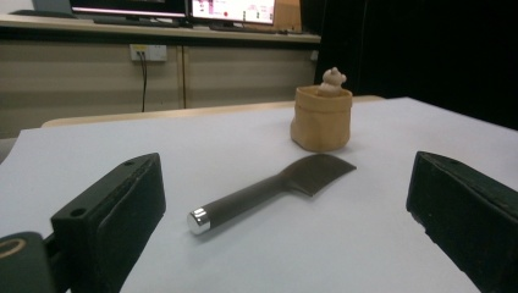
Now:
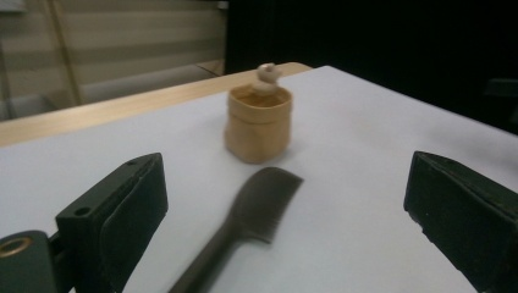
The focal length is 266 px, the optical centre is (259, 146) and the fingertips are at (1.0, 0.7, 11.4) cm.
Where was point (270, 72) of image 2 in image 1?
[334, 75]
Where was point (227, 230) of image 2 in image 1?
[277, 178]
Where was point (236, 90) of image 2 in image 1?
[303, 90]
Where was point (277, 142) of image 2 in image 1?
[336, 134]
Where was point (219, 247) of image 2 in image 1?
[267, 186]
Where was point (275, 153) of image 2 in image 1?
[333, 145]
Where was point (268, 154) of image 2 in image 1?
[325, 143]
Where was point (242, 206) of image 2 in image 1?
[293, 170]
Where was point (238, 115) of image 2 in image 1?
[302, 105]
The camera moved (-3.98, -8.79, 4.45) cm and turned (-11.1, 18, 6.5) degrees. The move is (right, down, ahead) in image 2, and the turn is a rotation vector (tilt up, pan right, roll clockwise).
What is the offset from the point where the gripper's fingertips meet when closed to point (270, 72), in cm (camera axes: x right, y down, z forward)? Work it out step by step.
Match in image 1: (334, 75)
Lens distortion: small
Corrected for the turn = (334, 75) rotated by (11.1, -18, -6.5) degrees = (239, 16)
Disparity in y = 16 − 72 = -56 px
Pixels from centre = 16 − 146 = -130 px
Depth = (focal length × move down − pixels from centre × move ahead) ÷ disparity = (266 × (-8.79) − (-130) × 4.45) ÷ (-56) = (-2338.14 − (-578.5)) ÷ (-56) = -1759.64 ÷ (-56) = 31.4 cm
Right of the camera = (x − centre x) × depth ÷ focal length = (270 − 259) × 31.4 ÷ 266 = 1.3 cm
Down from the camera = (y − centre y) × depth ÷ focal length = (72 − 146) × 31.4 ÷ 266 = -8.7 cm
Offset = (right, down, depth) − fingertips = (1.3, -8.7, 31.4) − (1.0, 0.7, 11.4) = (0.3, -9.4, 20.0) cm
Is that point where the fingertips would close? no
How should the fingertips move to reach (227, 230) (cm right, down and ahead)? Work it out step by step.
Match in image 1: (277, 178)
Lens distortion: small
Corrected for the turn = (277, 178) rotated by (11.1, -18, -6.5) degrees = (193, 129)
Disparity in y = 129 − 230 = -101 px
Pixels from centre = 129 − 146 = -17 px
Depth = (focal length × move down − pixels from centre × move ahead) ÷ disparity = (266 × (-8.79) − (-17) × 4.45) ÷ (-101) = (-2338.14 − (-75.65)) ÷ (-101) = -2262.49 ÷ (-101) = 22.4 cm
Right of the camera = (x − centre x) × depth ÷ focal length = (227 − 259) × 22.4 ÷ 266 = -2.7 cm
Down from the camera = (y − centre y) × depth ÷ focal length = (230 − 146) × 22.4 ÷ 266 = 7.1 cm
Offset = (right, down, depth) − fingertips = (-2.7, 7.1, 22.4) − (1.0, 0.7, 11.4) = (-3.7, 6.4, 11.0) cm
Is that point where the fingertips would close? no
